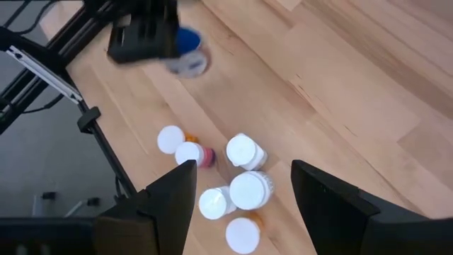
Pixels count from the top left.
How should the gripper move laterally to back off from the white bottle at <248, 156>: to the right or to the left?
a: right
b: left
b
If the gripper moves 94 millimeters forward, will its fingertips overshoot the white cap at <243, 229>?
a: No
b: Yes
a
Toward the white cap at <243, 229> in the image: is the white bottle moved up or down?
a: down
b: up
a
